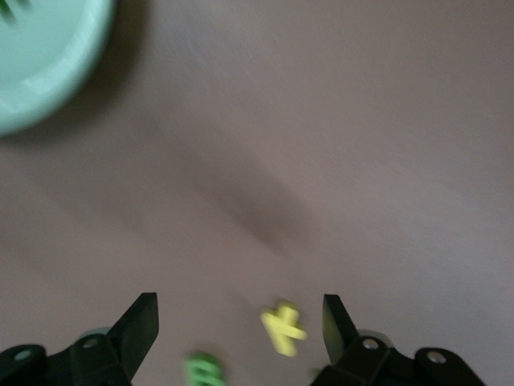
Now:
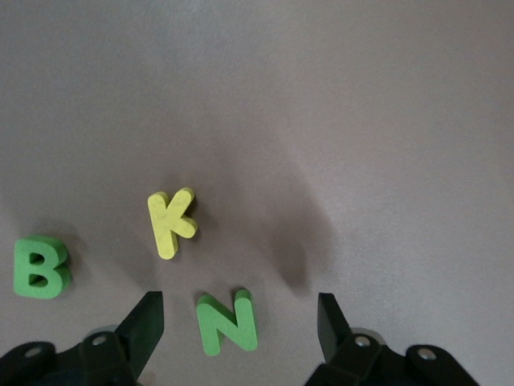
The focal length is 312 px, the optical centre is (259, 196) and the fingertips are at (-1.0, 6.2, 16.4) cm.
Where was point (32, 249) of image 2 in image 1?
[197, 366]
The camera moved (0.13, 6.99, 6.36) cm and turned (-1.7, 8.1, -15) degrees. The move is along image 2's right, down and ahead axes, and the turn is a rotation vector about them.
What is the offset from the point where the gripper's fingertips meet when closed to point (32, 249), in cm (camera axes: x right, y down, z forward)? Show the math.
In image 1: (197, 366)
Lens distortion: small
Without the rotation = (197, 366) rotated by (1.7, -8.1, 15) degrees = (108, 334)
Shift in y = 334 - 249 = 85 px
Pixels from centre = 334 - 196 = 138 px
Depth = (focal length * move down - pixels from centre * move ahead) / shift = (312 * 6.99 - 138 * 6.36) / 85 = (2180.88 - 877.68) / 85 = 1303.2 / 85 = 15.3 cm
Right of the camera ~ -11.3 cm
Down from the camera ~ 2.6 cm
From the fingertips = (right, down, depth) - fingertips = (-11.3, 2.6, 15.3) - (-1.0, 6.2, 16.4) = (-10.3, -3.6, -1.1) cm
Between the fingers? no
